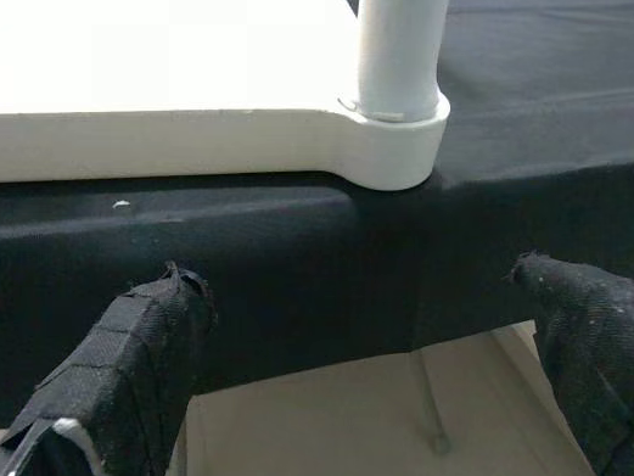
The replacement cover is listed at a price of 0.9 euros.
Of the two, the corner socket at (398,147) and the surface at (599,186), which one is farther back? surface at (599,186)
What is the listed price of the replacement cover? The listed price of the replacement cover is 0.9 euros.
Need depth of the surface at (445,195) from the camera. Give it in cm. 22.9
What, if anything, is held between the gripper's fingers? Nothing
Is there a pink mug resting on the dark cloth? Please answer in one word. No
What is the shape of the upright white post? The upright white post is cylindrical.
